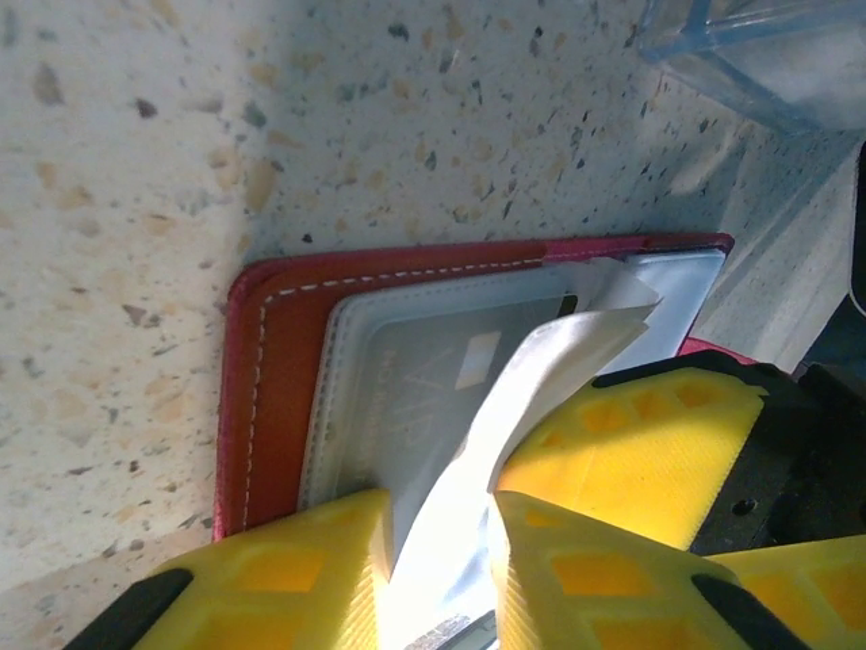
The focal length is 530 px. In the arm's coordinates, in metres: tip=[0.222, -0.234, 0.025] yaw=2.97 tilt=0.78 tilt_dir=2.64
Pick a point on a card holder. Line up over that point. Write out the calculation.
Card holder: at (278, 406)
Where the gripper would land: (405, 483)
Offset right in the picture: about -0.018 m
Offset up in the picture: about 0.033 m
Picture right, in the arm's axes = (cos(yaw), sin(yaw)) = (cos(2.97), sin(2.97)) = (-0.985, 0.171)
Picture up, in the arm's axes = (-sin(yaw), cos(yaw)) = (-0.171, -0.985)
Move = offset right * picture right + offset up * picture up = -0.018 * (-0.985, 0.171) + 0.033 * (-0.171, -0.985) = (0.012, -0.036) m
New position = tip + move = (0.222, -0.234) + (0.012, -0.036) = (0.234, -0.270) m
Distance to move = sqrt(0.012^2 + (-0.036)^2) = 0.038 m
Already lined up (within 0.02 m)? 0.038 >= 0.02, so no
